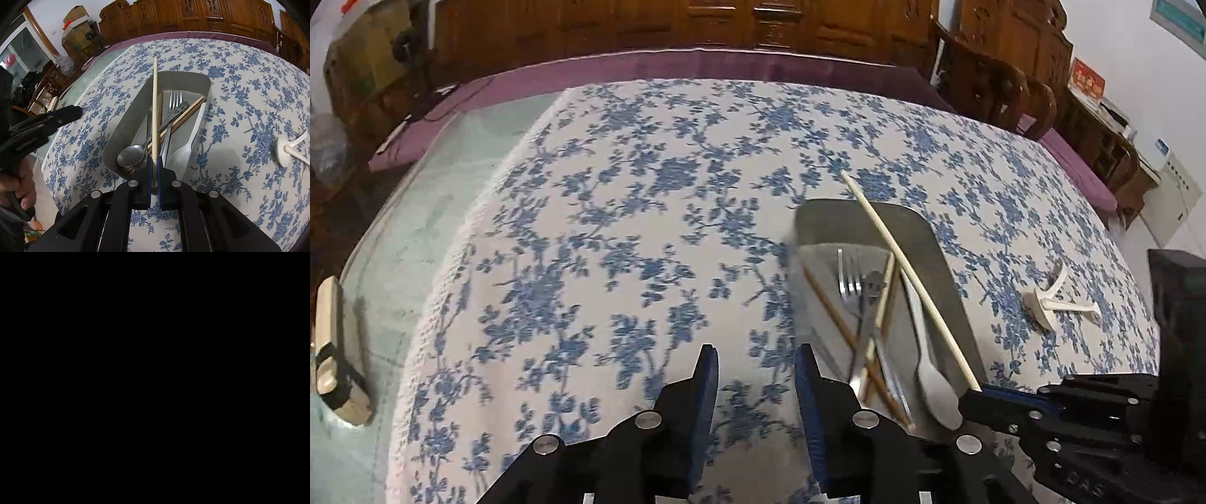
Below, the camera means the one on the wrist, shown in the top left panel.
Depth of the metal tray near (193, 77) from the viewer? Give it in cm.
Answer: 20.3 centimeters
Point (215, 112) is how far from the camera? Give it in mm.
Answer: 203 millimeters
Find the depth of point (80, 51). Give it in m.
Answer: 1.132 meters
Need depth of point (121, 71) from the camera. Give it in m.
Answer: 0.410 meters
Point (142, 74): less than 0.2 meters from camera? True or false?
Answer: false
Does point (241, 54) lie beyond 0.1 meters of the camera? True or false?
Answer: true
